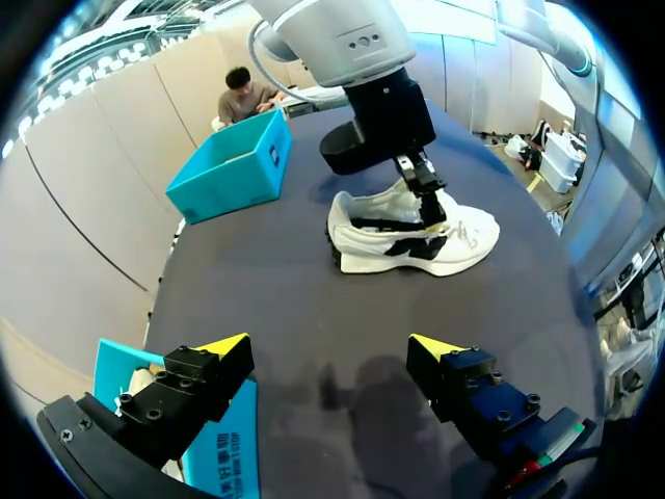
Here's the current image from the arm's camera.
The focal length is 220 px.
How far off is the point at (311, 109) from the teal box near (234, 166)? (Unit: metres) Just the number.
1.559
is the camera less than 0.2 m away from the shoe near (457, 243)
nope
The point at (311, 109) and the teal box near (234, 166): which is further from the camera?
point at (311, 109)
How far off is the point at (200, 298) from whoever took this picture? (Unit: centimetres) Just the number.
39.4
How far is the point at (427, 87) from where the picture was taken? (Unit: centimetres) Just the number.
154.5
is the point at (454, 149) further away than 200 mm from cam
yep
